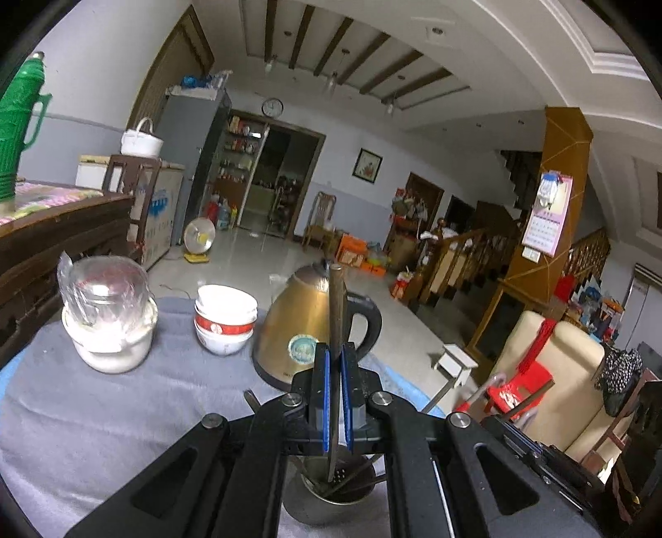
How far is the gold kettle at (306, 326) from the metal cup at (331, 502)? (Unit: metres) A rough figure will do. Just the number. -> 0.3
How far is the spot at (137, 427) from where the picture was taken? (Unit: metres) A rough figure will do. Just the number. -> 0.2
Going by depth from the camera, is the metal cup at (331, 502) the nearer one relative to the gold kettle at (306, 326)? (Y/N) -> Y
